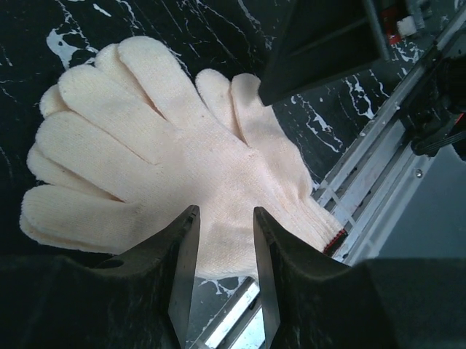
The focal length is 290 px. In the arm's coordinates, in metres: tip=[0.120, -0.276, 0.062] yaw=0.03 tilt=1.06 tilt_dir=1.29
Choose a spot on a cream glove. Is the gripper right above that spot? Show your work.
Cream glove: pixel (132, 149)
Going straight down, the gripper lands at: (190, 211)
Offset right in the picture ≈ -0.042 m
Offset up in the picture ≈ 0.037 m
Picture right, in the arm's axes = (cos(yaw), sin(yaw)) = (cos(0.03), sin(0.03)) = (1.000, 0.030)
Picture up, in the arm's axes = (-sin(yaw), cos(yaw)) = (-0.030, 1.000)
Move = offset right × picture right + offset up × picture up = -0.042 × (1.000, 0.030) + 0.037 × (-0.030, 1.000) = (-0.043, 0.036) m
Target = tip + move = (0.120, -0.276) + (-0.043, 0.036) = (0.077, -0.240) m
Length of the move = √((-0.043)² + 0.036²) = 0.056 m
Lined up (within 0.02 m)? 0.056 ≥ 0.02, so no
